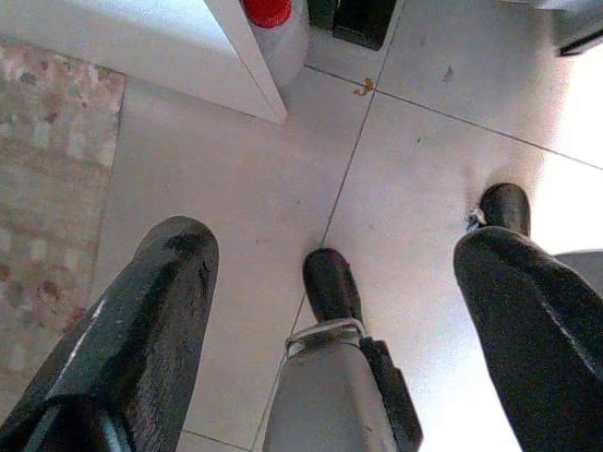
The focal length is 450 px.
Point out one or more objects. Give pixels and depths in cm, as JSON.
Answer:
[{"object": "patterned rug", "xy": [25, 176], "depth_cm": 66.4}]

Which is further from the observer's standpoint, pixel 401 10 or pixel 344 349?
pixel 401 10

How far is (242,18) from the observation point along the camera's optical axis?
0.723 ft

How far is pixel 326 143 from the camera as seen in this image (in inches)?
24.56

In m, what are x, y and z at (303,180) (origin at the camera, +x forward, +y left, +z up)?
(0.635, -0.003, 0.065)

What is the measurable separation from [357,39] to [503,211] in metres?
0.30

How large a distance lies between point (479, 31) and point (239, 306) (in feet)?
1.69

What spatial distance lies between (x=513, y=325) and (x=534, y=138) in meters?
0.61

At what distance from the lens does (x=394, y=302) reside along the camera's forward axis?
658mm

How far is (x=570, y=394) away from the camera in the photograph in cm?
6.3

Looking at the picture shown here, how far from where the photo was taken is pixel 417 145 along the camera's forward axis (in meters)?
0.62

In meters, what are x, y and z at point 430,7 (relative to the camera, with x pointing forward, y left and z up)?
(0.585, -0.173, 0.294)

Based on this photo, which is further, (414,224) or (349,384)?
(414,224)

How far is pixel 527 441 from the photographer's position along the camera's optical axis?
74 millimetres

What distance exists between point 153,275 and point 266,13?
348mm

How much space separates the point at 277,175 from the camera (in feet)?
2.09

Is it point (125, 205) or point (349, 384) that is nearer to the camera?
point (349, 384)

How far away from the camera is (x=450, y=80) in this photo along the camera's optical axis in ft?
1.97
